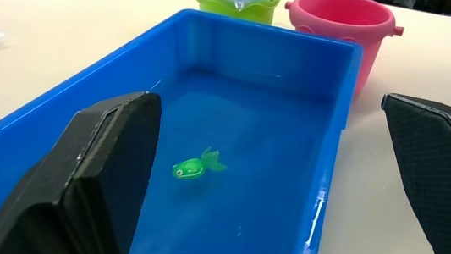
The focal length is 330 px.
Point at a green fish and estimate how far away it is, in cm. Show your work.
Pixel: (193, 168)
Edge pixels: (179, 178), (218, 157)
Size in pixels = sqrt((218 - 179)^2 + (178 - 157)^2) = 44 px
True size ≈ 3.5 cm
Depth = focal length * true size / size in pixels = 330 * 3.5 / 44 = 26.2 cm
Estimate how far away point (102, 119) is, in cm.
6.8
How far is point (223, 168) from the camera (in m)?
0.251
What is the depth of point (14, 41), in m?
0.431
